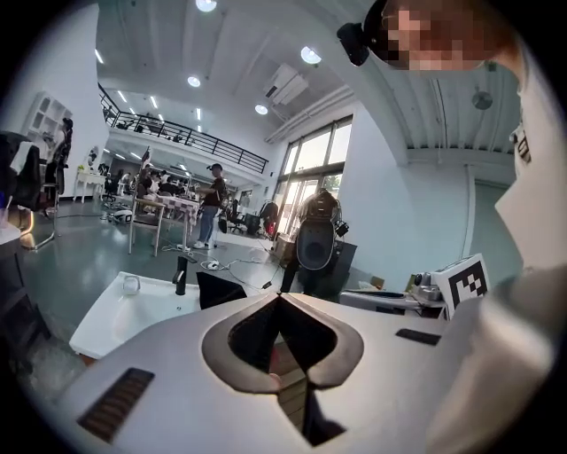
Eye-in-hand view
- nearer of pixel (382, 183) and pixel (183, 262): pixel (183, 262)
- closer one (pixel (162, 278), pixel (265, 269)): pixel (162, 278)
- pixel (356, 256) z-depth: 7 feet
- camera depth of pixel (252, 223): 18 feet
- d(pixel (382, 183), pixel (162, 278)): 11 feet
